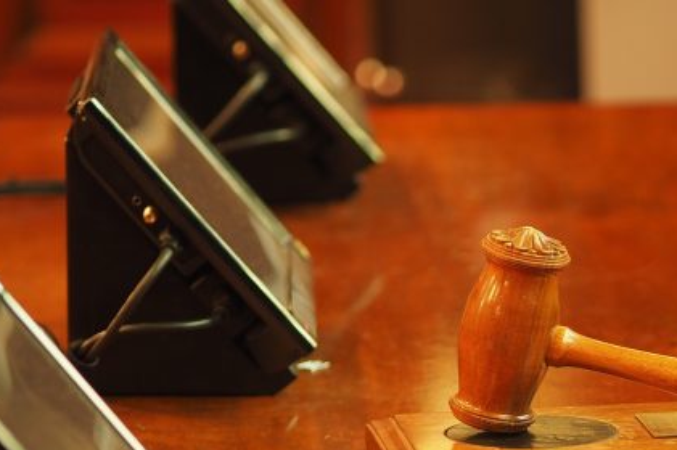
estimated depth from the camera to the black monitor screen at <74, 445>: 5.4 feet
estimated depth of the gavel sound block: 6.3 feet
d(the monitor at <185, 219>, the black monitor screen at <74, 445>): 1.4 feet
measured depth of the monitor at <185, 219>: 6.8 feet
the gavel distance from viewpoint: 6.3 feet
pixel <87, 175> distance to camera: 6.8 feet
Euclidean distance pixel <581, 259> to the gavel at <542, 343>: 1.9 feet
